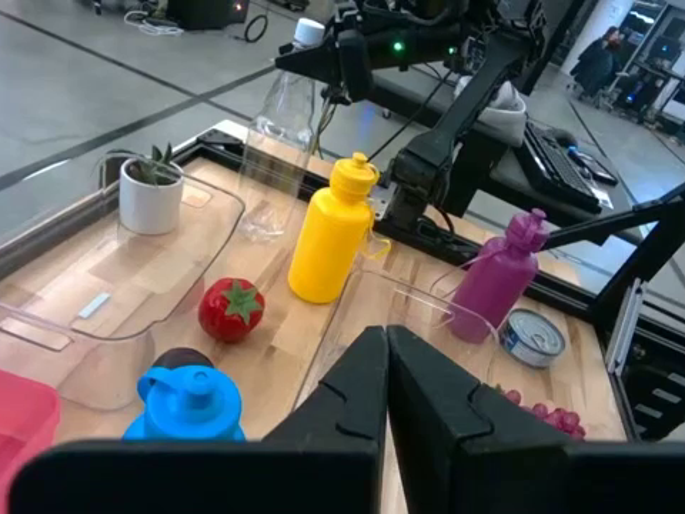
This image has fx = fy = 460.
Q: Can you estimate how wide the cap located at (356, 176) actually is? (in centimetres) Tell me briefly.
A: 4.8 centimeters
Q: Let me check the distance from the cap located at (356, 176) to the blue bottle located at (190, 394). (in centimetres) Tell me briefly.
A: The distance is about 33.3 centimeters.
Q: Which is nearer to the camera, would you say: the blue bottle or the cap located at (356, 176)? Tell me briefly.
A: The blue bottle is nearer the lens.
